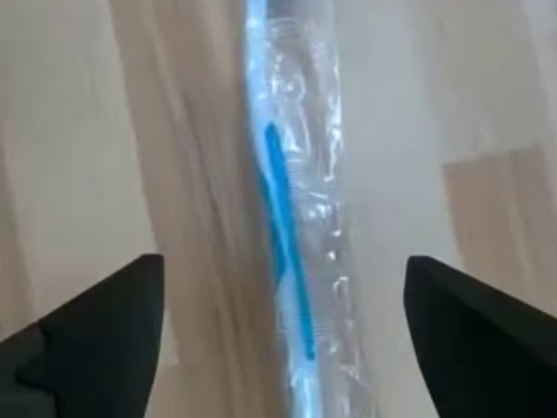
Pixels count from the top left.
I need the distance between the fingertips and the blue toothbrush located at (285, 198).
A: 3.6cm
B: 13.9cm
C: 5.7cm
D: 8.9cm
A

